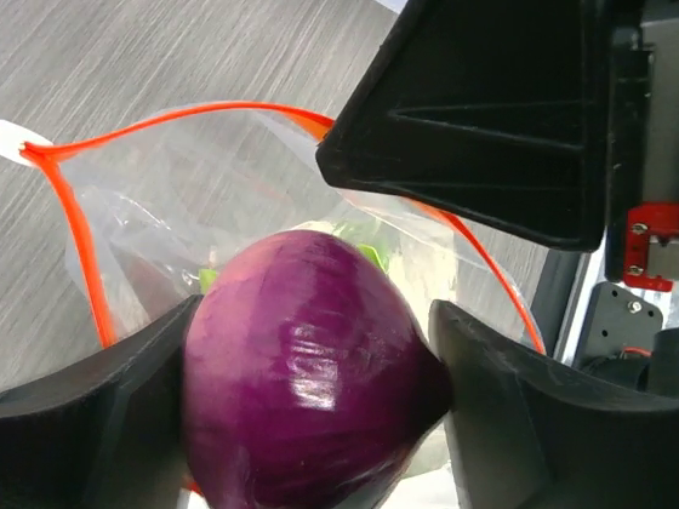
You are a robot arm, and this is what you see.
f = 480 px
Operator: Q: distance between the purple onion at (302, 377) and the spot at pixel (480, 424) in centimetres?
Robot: 4.2 centimetres.
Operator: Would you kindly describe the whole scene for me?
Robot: A shiny purple object that looks like a red onion is held between dark gripper fingers in the foreground. Behind it, an open clear bag with an orange rim lies on a grey, streaked surface, with some pale and green contents partly visible. Black and red mechanical parts can be seen on the right.
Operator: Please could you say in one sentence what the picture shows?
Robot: The picture shows a gripper holding a shiny purple, onion-like object over an open clear bag with an orange rim.
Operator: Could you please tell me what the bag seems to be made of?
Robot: Clear plastic
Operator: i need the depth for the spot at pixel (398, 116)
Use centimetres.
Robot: 11.7 centimetres.
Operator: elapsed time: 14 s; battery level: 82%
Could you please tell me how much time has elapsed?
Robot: 14 s
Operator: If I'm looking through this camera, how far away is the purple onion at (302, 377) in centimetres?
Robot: 9.9 centimetres.
